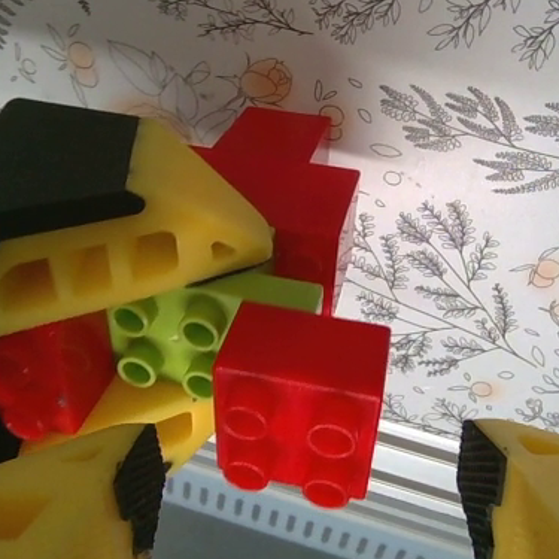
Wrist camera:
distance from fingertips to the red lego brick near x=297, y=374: 0.6 in
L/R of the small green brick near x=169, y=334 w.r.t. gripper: left
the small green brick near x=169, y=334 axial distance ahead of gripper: 1.6 in
